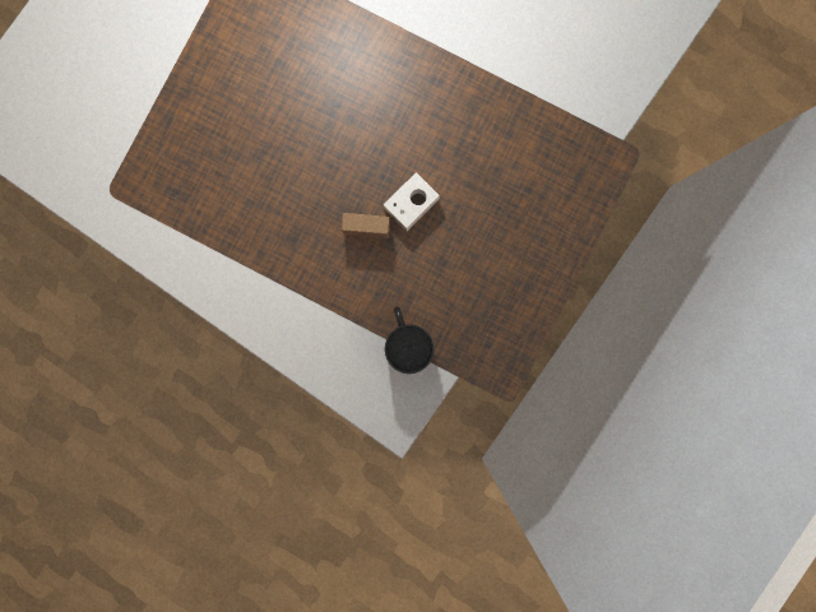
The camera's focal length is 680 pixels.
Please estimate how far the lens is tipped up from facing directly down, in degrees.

2

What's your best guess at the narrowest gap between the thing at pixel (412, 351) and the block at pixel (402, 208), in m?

0.12

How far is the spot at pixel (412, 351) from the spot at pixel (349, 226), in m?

0.21

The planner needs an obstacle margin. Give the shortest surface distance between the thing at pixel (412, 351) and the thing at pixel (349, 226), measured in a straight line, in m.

0.11

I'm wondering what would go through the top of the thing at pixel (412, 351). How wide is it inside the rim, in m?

0.06

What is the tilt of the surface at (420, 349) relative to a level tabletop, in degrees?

0

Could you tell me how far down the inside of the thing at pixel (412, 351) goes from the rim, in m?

0.05

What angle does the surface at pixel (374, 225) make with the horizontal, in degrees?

1

